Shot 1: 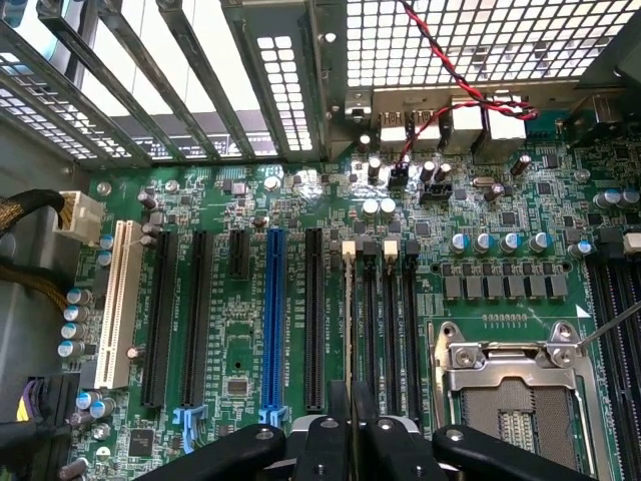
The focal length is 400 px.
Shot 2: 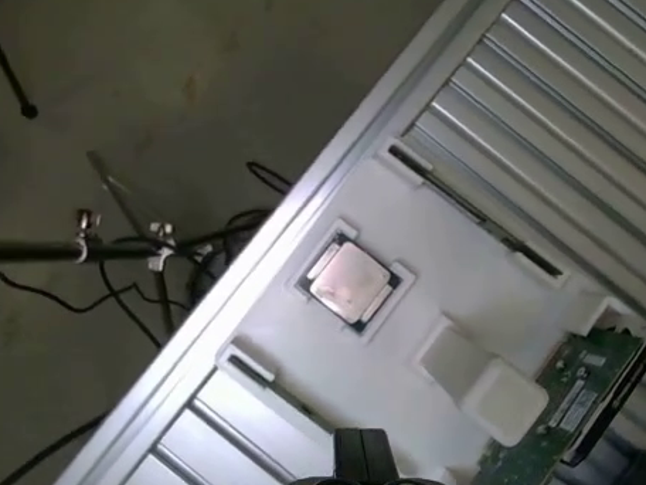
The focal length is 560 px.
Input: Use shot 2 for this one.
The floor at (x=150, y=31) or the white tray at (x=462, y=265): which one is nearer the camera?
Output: white tray
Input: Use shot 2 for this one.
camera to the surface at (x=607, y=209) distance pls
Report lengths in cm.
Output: 38.3
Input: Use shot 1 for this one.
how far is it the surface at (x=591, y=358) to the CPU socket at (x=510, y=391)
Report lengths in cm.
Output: 4.4
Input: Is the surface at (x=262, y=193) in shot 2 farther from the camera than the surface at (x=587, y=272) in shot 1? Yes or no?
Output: yes
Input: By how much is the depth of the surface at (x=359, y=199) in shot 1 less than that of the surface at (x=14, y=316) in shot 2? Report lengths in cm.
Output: 102.3
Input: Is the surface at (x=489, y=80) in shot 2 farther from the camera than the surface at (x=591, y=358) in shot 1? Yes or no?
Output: yes
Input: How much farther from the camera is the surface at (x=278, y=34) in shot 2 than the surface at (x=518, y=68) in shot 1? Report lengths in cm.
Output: 109.1
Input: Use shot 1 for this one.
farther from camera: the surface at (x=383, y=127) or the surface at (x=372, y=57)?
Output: surface at (x=383, y=127)
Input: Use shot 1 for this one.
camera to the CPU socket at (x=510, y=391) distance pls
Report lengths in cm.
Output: 18.8
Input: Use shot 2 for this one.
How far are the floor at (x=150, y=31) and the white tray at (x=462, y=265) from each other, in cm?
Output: 115.2
